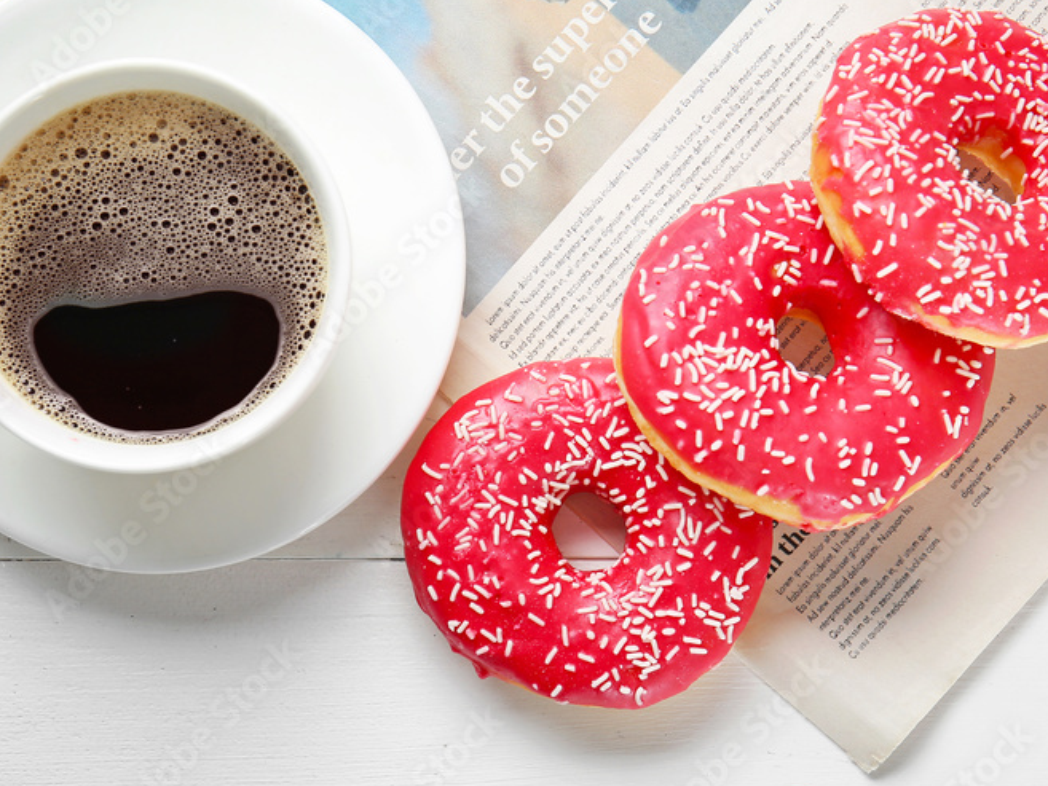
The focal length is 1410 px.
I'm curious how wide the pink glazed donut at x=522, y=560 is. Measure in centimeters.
9.6 cm

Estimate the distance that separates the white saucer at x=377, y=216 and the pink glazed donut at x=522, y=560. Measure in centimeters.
9.7 cm

